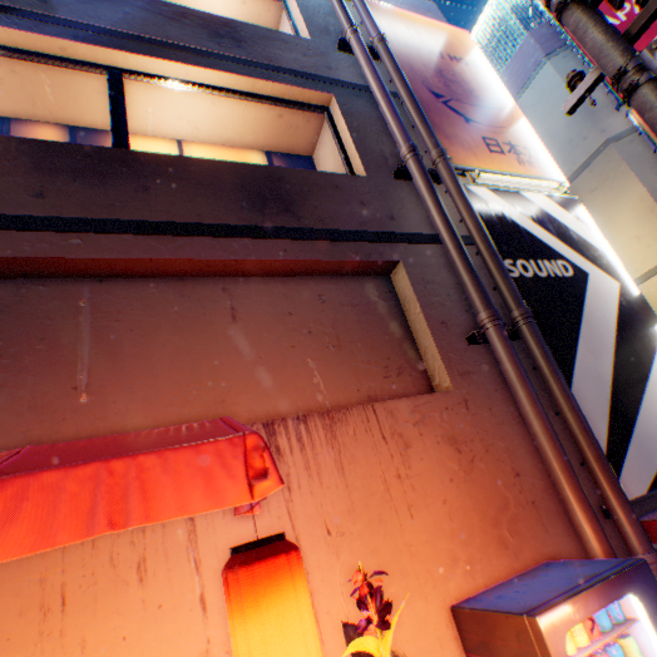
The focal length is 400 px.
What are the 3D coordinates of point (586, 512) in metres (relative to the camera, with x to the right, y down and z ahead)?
(2.25, 1.61, 3.35)

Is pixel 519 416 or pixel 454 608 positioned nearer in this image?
pixel 454 608

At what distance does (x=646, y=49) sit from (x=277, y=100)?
4.38 m

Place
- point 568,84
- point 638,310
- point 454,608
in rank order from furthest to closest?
point 638,310 → point 568,84 → point 454,608

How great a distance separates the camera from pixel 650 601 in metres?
2.50

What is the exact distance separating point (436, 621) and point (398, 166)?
5.02m

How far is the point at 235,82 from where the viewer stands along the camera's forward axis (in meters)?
5.53

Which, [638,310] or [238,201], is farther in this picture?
[638,310]

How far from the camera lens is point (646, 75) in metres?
2.75

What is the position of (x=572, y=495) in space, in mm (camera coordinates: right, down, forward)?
(2170, 1494, 3423)

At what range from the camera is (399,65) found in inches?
269

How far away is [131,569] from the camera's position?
2.45 metres

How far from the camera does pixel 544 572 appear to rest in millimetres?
3020

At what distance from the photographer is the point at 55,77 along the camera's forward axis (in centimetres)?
498

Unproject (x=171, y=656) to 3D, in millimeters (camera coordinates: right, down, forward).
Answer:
(-929, 1946, 2298)

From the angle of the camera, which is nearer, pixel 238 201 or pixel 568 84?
pixel 568 84

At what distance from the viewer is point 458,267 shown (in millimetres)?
4566

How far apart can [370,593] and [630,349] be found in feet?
16.3

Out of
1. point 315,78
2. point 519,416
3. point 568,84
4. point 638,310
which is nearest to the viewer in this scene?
point 568,84

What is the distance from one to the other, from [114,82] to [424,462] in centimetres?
543

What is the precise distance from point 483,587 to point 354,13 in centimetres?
916

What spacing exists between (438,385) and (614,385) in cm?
223

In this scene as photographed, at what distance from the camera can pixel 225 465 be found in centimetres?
202
